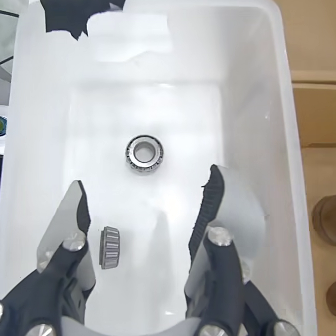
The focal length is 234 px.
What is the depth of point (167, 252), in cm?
22.7
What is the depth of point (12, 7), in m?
0.436
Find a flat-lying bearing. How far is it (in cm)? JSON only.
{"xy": [145, 153], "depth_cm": 23.6}
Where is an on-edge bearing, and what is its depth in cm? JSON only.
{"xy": [109, 246], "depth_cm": 19.6}
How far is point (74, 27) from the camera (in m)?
0.187
